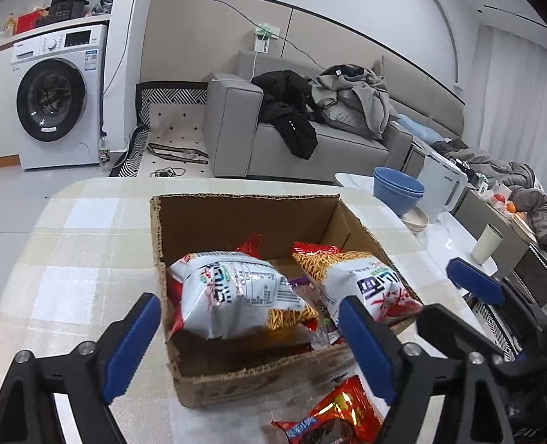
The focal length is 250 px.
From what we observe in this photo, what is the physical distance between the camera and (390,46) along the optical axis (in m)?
2.371

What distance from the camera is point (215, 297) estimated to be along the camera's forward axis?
157 millimetres

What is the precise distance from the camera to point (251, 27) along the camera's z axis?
185.9 cm

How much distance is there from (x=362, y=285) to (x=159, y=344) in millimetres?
232

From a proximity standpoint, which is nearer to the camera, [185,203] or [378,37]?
[185,203]

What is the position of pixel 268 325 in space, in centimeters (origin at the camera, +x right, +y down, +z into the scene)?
(-0.3, 7.7, 17.7)

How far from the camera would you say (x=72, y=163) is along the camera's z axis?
4.826 ft

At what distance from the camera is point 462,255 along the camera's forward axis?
0.889 meters

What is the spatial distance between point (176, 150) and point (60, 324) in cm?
198.8

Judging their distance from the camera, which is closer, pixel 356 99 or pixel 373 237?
pixel 373 237

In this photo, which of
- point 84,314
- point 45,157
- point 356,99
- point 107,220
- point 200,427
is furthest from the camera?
point 356,99

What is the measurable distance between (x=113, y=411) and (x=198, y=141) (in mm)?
2292

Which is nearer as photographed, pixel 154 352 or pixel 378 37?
pixel 154 352

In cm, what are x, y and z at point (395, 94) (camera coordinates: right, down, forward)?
(164.9, -167.7, 273.6)

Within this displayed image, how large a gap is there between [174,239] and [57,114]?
1883 millimetres

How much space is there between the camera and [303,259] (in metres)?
0.250

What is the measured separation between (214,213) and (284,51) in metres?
2.485

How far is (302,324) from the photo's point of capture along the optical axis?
0.629ft

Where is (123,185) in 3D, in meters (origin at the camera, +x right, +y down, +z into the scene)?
(-0.324, -0.082, 0.474)

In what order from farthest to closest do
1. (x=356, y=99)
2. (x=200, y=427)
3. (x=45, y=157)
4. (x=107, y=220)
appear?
(x=356, y=99) → (x=45, y=157) → (x=107, y=220) → (x=200, y=427)

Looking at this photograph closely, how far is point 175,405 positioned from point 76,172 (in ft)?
6.590

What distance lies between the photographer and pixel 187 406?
0.629ft

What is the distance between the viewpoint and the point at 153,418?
174mm
